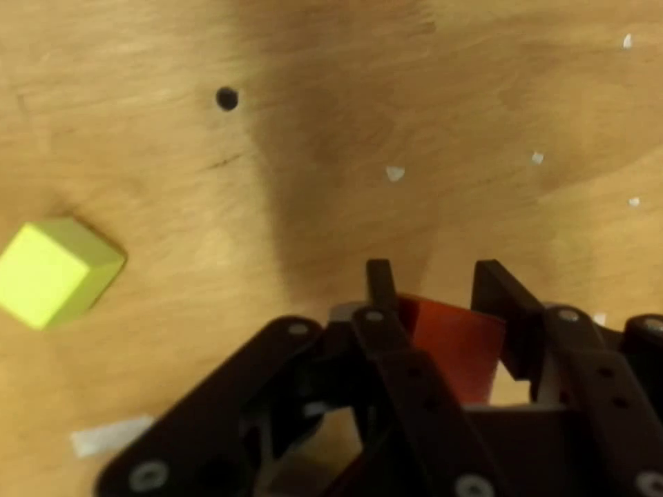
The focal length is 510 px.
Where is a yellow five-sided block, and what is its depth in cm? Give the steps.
Position in the image: (53, 271)
Opposite edges: (18, 318), (86, 228)
Size in pixels = sqrt((86 - 18)**2 + (318 - 228)**2) = 113 px
Actual size ~ 4.2 cm
Distance from the camera = focal length * actual size / size in pixels = 510 * 4.2 / 113 = 19.0 cm
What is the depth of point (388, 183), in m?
0.219
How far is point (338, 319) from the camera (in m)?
0.136
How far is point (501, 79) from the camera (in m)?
0.211
